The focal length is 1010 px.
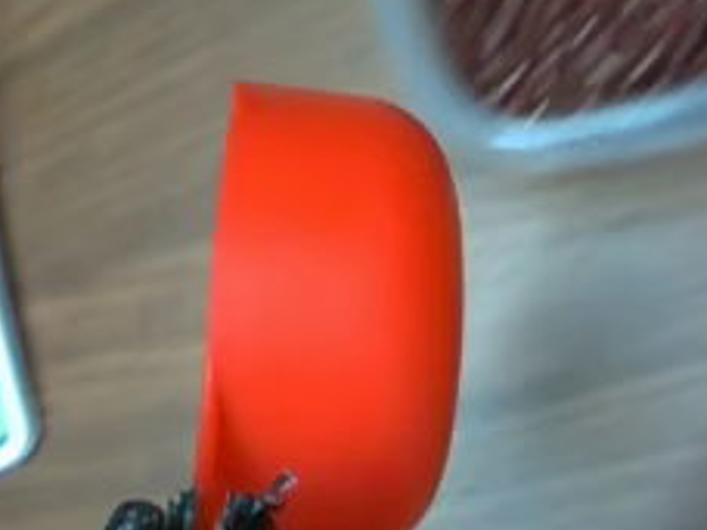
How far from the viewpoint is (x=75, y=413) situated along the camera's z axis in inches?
15.04

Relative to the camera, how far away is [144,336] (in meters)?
0.378

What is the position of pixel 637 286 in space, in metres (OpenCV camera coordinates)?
(0.089, 0.006, 0.337)

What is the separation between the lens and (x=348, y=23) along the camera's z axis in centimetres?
36.9

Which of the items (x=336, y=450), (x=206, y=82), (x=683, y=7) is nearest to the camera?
(x=336, y=450)

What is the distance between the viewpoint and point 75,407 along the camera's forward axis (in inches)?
15.05

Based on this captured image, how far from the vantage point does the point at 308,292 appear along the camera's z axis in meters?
0.107

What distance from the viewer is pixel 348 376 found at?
10.7cm

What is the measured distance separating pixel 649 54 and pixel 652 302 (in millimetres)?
83

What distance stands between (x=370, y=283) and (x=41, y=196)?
315 mm

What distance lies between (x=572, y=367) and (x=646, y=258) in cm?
4.2

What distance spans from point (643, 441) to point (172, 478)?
16.2 cm

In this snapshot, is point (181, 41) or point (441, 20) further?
point (181, 41)

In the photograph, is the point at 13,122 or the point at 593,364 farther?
the point at 13,122

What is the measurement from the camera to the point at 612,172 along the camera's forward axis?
34.2cm

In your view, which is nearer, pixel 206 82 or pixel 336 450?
pixel 336 450

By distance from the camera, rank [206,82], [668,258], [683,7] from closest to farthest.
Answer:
1. [683,7]
2. [668,258]
3. [206,82]

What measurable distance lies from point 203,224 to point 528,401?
0.131 meters

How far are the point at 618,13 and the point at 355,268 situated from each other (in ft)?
0.709

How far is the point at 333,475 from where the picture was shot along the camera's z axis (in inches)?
4.32

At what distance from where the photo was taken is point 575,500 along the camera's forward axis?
336 millimetres

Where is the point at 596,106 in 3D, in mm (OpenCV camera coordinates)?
(68, -45, 296)

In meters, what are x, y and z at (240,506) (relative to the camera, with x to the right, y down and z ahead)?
(-0.010, 0.022, 0.091)
